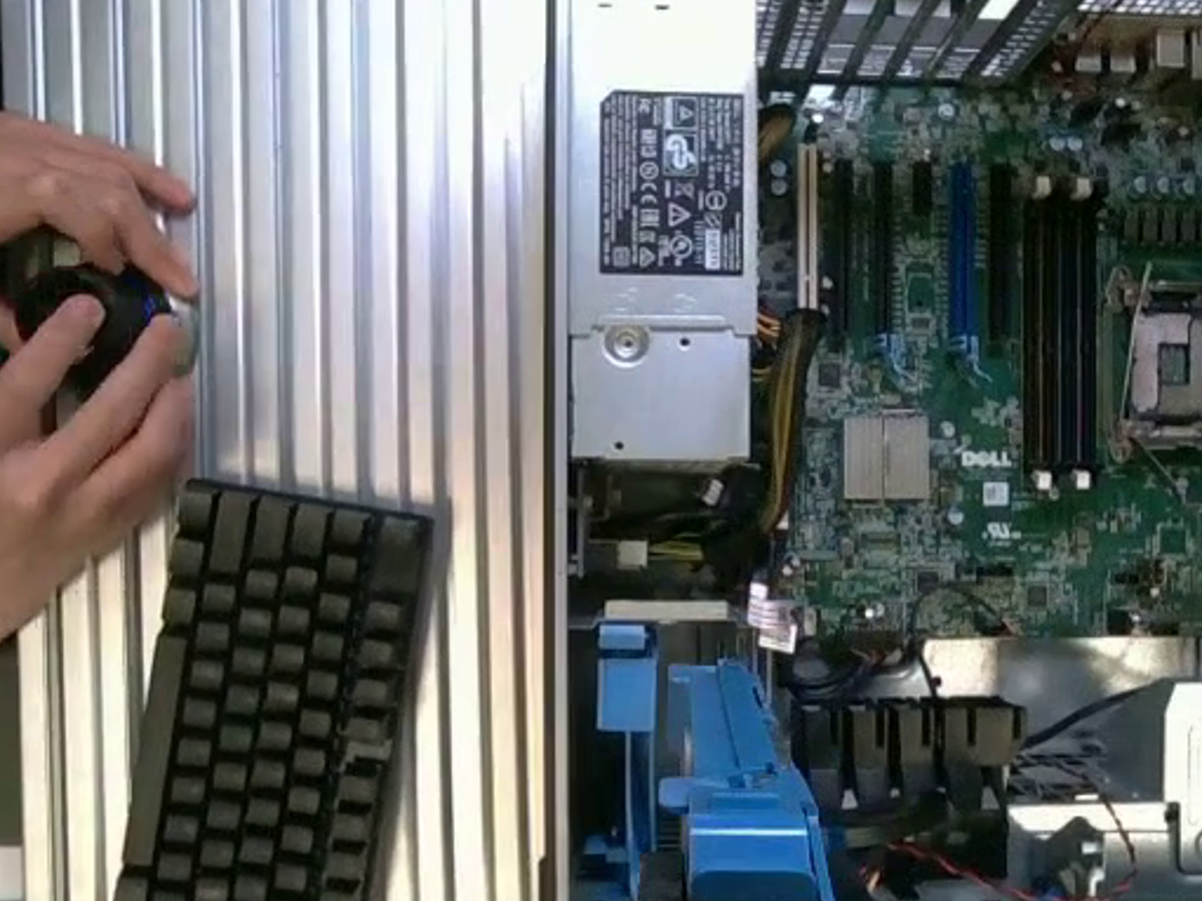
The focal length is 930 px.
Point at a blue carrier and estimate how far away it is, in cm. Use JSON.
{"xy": [737, 855], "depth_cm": 11.3}
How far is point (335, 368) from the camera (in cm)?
48.3
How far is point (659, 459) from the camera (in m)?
0.33
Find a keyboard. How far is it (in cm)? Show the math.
Location: (266, 763)
Edges: (134, 776), (380, 818)
Size in pixels = sqrt((380 - 134)^2 + (818 - 776)^2) = 250 px
Real size: about 12.3 cm
Depth = focal length * real size / size in pixels = 930 * 12.3 / 250 = 45.8 cm
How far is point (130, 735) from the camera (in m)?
0.48
